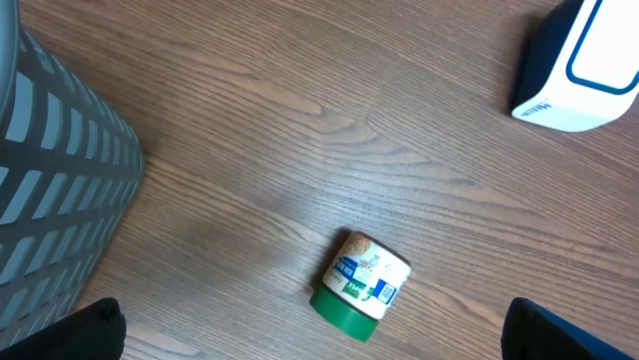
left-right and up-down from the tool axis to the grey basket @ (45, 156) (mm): 108 to the left, 21 up
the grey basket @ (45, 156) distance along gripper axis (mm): 73
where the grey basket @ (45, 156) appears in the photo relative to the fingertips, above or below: above
